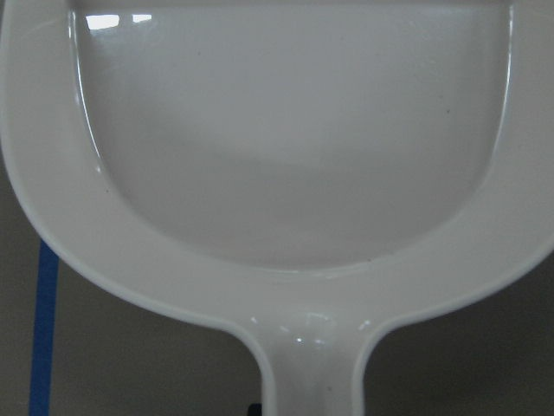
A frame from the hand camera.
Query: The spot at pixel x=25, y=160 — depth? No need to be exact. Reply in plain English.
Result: In camera coordinates, the spot at pixel x=25, y=160 has a depth of 16 cm.
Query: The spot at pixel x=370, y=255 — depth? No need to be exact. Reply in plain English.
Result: In camera coordinates, the spot at pixel x=370, y=255 has a depth of 18 cm.
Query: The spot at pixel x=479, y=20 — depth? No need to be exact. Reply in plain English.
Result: In camera coordinates, the spot at pixel x=479, y=20 has a depth of 19 cm.
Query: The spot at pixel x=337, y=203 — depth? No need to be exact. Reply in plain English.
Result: In camera coordinates, the spot at pixel x=337, y=203 has a depth of 18 cm.
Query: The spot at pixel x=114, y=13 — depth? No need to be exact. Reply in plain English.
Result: In camera coordinates, the spot at pixel x=114, y=13 has a depth of 19 cm.
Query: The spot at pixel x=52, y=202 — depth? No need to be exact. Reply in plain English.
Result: In camera coordinates, the spot at pixel x=52, y=202 has a depth of 16 cm.
